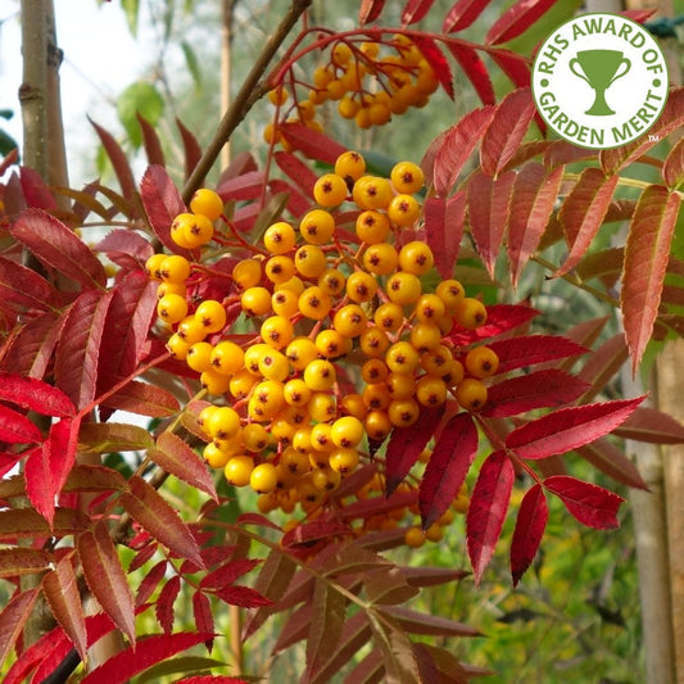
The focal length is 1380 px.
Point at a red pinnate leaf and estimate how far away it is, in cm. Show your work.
Position in the image: (647, 265)
Endpoints: (633, 370), (658, 185)
Apparent size = √((658 - 633)² + (370 - 185)²) = 187 px
Real size ≈ 5.9 cm
Distance from the camera = focal length · real size / apparent size = 1380 · 5.9 / 187 = 43.5 cm
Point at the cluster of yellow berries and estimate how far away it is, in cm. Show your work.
Position in the image: (324, 336)
Endpoints: (235, 483), (420, 171)
Apparent size = √((420 - 235)² + (483 - 171)²) = 363 px
Real size ≈ 12.3 cm
Distance from the camera = focal length · real size / apparent size = 1380 · 12.3 / 363 = 46.8 cm
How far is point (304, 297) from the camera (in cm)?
46.4
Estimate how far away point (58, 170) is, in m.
0.639
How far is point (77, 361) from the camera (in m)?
0.459
